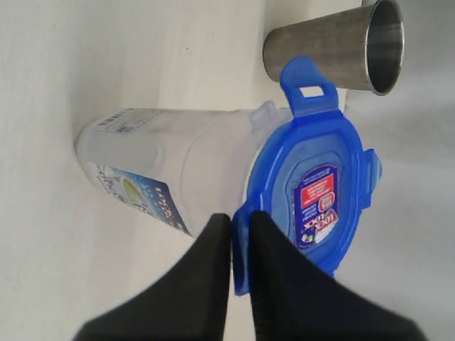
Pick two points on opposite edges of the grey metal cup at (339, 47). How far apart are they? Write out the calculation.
Actual size ≈ 14.6 cm
Opposite edges: (264, 47), (403, 47)
Apparent size = 403 - 264 = 139 px
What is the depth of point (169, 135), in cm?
20.1
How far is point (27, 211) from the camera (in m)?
0.244
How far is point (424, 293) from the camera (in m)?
0.486
